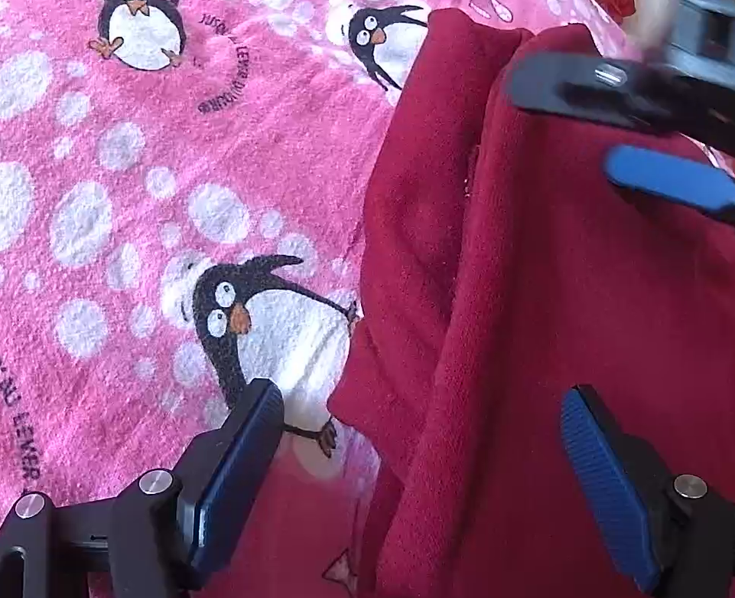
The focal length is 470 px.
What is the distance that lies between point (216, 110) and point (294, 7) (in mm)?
74

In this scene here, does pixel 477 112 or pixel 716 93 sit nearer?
pixel 716 93

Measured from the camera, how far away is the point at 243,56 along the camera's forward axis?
150 millimetres

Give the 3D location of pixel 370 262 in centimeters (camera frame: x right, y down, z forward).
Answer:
(0.1, -1.1, 13.8)

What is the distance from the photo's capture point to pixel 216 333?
0.12 m

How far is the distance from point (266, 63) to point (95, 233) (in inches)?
3.55

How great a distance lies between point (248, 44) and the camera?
153 mm

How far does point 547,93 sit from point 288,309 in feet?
0.30

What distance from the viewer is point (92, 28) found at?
113 millimetres

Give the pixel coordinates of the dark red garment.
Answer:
(550, 328)

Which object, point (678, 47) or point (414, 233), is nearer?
point (678, 47)

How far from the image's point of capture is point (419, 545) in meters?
0.09

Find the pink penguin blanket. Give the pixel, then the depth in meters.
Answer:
[45, 174], 0.099 meters

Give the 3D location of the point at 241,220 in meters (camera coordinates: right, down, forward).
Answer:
(-0.036, -0.022, 0.130)

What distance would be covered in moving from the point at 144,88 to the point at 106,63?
16 millimetres

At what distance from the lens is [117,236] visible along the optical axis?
108 millimetres

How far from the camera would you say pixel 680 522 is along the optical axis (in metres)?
0.06

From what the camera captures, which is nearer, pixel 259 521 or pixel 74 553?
pixel 74 553

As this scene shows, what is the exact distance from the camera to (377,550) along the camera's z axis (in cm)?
11.2
